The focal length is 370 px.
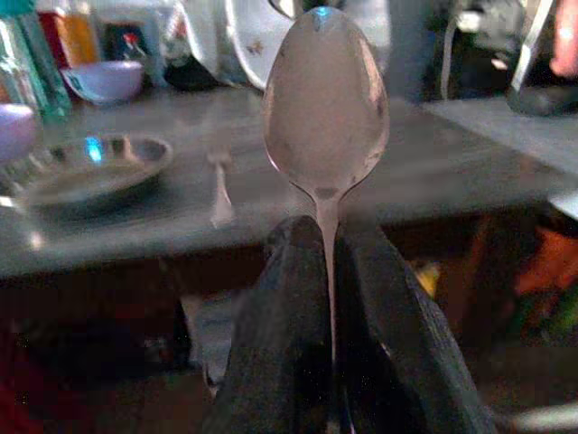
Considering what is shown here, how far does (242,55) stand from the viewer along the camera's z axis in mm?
625

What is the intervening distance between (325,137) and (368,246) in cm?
5.2

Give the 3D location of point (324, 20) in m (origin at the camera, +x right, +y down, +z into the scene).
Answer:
(0.011, -0.060, 0.115)

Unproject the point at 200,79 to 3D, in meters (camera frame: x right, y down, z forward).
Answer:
(-0.182, -0.271, 0.756)

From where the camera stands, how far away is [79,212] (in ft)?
0.98

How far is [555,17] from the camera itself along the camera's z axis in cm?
56.4

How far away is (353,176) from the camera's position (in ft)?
0.38

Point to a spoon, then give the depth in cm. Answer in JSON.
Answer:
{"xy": [325, 103], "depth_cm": 11.7}

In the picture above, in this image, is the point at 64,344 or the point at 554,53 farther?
the point at 64,344

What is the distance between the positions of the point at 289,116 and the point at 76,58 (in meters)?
0.77

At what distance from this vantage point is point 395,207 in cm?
30.4

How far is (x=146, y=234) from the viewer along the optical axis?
0.28m

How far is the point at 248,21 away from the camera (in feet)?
2.09

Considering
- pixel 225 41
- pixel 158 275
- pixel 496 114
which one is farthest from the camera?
pixel 225 41

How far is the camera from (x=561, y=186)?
320 mm

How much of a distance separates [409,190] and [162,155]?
233 mm

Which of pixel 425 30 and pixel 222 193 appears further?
pixel 425 30

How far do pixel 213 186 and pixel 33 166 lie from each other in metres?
0.17
